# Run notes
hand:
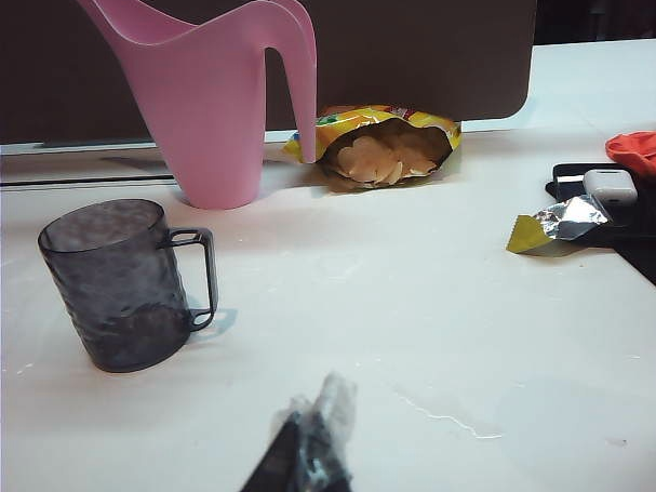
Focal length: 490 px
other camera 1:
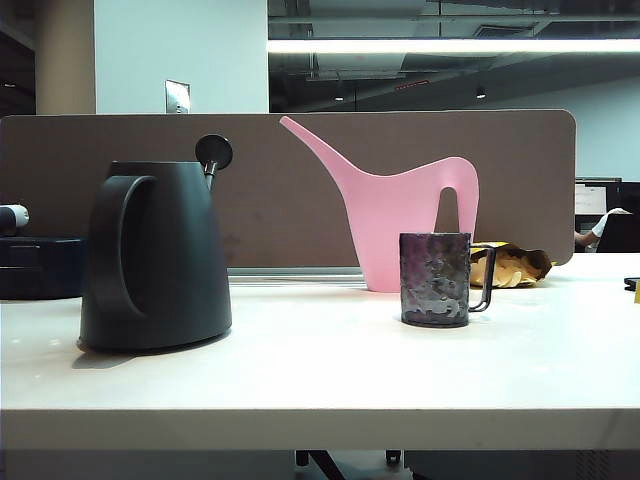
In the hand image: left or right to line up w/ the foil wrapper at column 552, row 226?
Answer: right
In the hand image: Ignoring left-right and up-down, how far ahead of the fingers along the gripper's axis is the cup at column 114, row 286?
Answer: 7.0 inches
